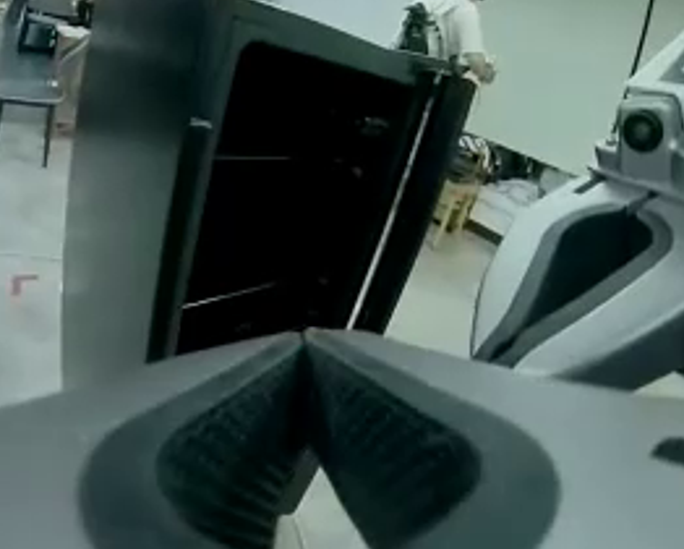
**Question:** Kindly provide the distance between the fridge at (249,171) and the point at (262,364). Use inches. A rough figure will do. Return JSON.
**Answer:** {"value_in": 17}

